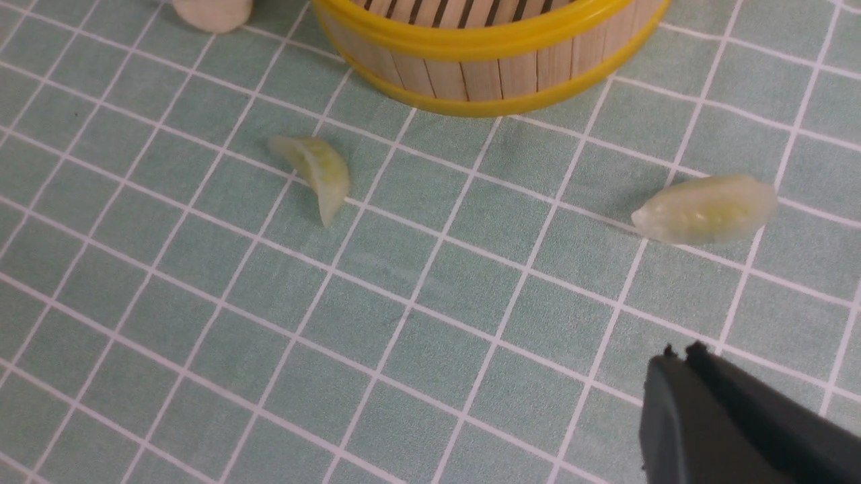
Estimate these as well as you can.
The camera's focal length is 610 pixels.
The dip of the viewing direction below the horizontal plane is 69°.
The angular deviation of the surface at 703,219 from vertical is 41°.
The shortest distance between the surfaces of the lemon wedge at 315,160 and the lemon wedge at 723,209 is 0.150 m.
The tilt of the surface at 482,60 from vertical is 0°.
